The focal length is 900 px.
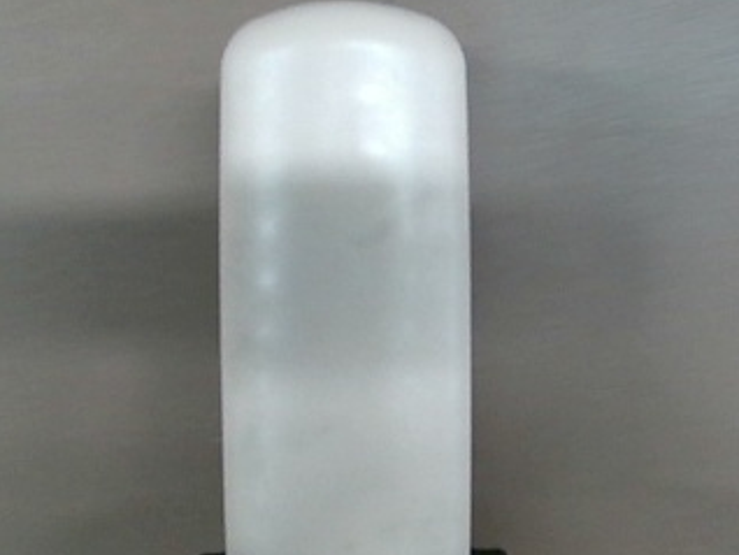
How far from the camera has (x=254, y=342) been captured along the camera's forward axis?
139mm

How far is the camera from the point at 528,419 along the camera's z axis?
0.650 ft

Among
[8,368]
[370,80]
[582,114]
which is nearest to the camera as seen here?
[370,80]

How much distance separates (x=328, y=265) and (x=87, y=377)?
0.313ft

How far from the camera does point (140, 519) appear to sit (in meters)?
0.211

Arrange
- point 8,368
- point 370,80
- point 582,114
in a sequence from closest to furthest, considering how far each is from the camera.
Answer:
point 370,80
point 582,114
point 8,368

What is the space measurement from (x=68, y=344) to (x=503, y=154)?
106mm

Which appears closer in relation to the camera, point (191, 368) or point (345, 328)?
point (345, 328)

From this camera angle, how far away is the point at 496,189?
0.627 feet

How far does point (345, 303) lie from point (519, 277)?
69 millimetres

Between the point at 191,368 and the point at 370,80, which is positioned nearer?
the point at 370,80

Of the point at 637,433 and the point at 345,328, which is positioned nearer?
the point at 345,328

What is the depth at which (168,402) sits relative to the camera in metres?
0.206

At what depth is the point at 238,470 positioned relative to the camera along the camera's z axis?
143 millimetres

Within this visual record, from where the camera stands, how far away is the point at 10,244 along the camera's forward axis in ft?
0.666

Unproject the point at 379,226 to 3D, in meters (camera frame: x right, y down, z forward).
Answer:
(0.002, -0.008, 0.135)

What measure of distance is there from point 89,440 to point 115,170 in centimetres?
6.2

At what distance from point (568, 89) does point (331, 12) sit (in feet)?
0.230

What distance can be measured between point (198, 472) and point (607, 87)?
0.124 meters

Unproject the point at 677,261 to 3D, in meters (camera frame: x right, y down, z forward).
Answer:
(0.066, -0.003, 0.189)

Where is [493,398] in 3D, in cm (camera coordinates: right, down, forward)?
(2.8, 2.7, 19.8)

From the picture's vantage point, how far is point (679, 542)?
0.649 feet

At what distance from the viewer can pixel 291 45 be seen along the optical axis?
0.134 metres
